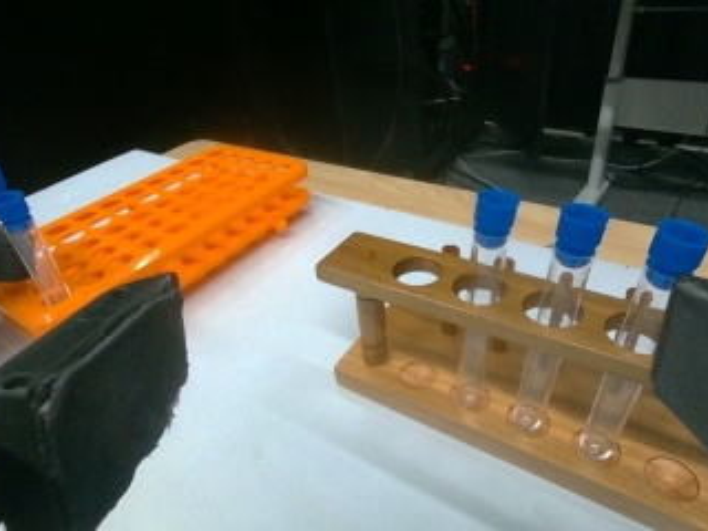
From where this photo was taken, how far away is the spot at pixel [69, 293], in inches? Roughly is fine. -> 12 in
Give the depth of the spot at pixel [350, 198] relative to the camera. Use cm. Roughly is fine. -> 51 cm
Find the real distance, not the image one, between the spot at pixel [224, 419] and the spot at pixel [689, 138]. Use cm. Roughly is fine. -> 210 cm
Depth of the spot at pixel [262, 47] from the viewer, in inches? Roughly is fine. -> 60 in
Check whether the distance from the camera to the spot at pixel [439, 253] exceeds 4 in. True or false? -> true
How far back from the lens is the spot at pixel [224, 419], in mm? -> 268 mm
